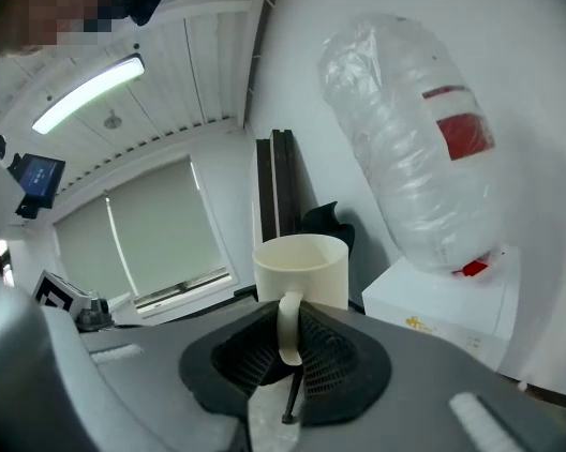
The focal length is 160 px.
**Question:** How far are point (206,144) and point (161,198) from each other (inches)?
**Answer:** 42.4 in.

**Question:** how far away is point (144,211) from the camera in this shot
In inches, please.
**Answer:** 82.6 in.

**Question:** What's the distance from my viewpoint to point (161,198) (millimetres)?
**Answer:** 2168 mm.

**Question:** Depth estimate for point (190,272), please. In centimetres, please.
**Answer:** 230.8 cm.

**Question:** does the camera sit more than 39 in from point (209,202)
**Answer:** Yes.

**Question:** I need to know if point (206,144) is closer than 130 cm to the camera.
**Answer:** No.

